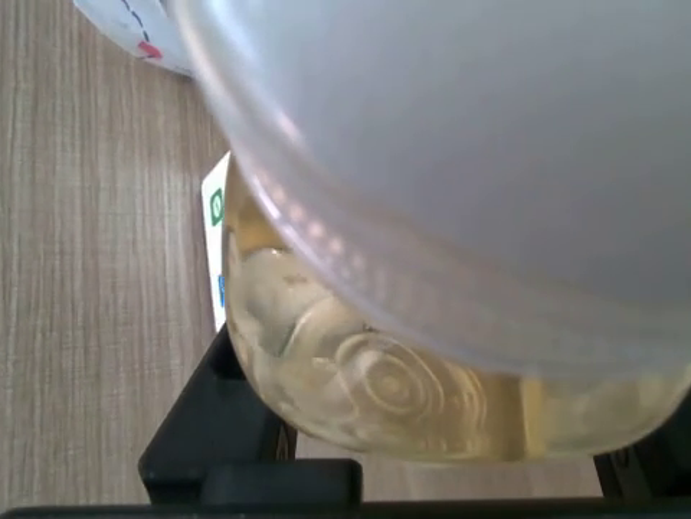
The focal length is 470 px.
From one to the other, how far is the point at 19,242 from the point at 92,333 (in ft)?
0.182

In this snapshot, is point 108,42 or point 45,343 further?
point 108,42

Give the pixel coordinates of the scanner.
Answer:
(218,247)

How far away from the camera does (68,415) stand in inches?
8.91

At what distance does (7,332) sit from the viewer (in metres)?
0.226

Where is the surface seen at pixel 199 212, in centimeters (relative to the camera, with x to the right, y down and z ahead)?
(-8.6, -2.8, 28.7)

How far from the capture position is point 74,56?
281mm

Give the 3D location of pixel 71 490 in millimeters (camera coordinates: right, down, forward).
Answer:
(-121, 103, 218)

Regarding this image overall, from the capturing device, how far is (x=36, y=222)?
0.245m

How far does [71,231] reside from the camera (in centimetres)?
25.1

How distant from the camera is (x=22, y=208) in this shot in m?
0.244

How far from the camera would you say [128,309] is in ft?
0.826

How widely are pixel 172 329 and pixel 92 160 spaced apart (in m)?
0.102

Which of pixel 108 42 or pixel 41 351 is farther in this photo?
pixel 108 42

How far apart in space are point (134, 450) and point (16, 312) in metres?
0.084

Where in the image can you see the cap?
[530, 144]

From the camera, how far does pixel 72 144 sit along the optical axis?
0.869 feet

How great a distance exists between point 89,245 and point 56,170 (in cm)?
4.4
